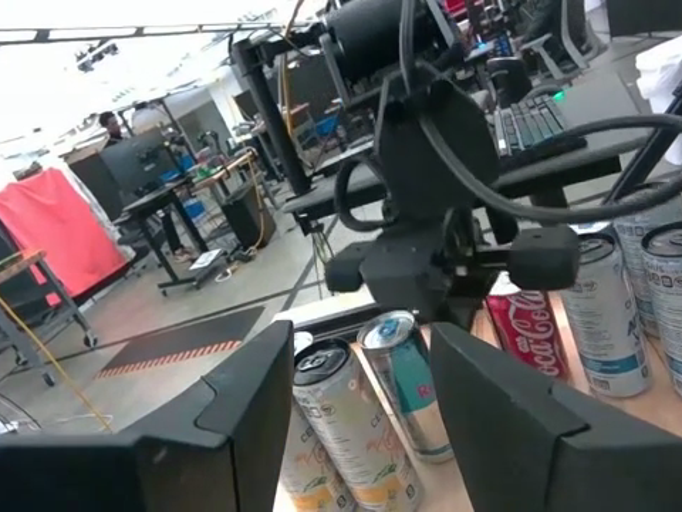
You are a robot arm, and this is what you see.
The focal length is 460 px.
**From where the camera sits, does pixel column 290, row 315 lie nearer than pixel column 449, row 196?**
no

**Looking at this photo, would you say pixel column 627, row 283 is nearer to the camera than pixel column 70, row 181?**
yes

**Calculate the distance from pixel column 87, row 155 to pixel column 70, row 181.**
roughly 0.52 m

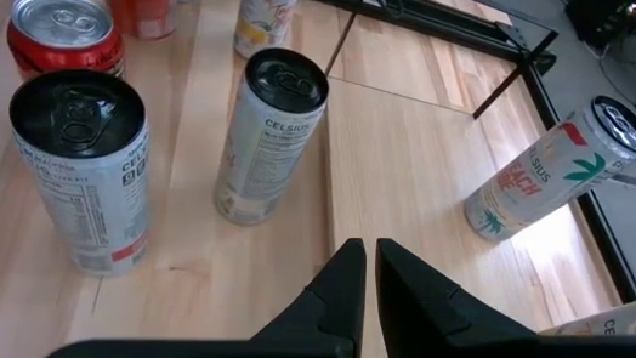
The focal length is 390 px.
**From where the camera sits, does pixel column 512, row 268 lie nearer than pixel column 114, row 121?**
no

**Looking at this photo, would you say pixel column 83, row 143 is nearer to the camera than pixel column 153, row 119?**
yes

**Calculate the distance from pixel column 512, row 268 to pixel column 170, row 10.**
roughly 0.43 m

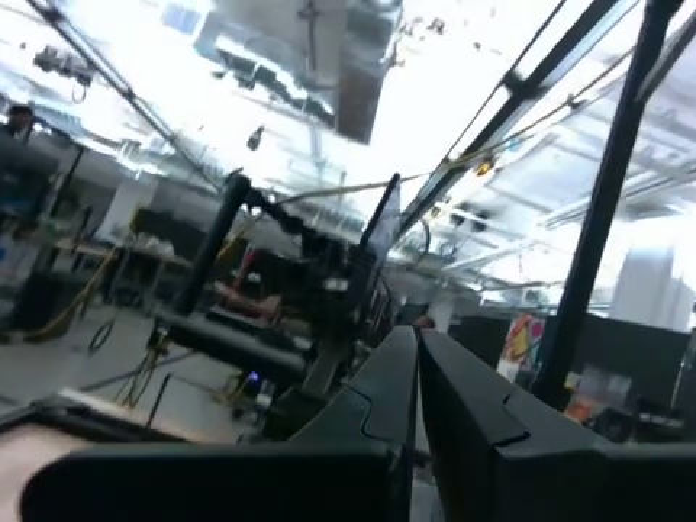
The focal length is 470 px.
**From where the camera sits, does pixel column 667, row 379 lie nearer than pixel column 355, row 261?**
no

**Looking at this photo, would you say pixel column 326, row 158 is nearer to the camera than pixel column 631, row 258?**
no

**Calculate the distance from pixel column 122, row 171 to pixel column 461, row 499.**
roughly 5.65 m

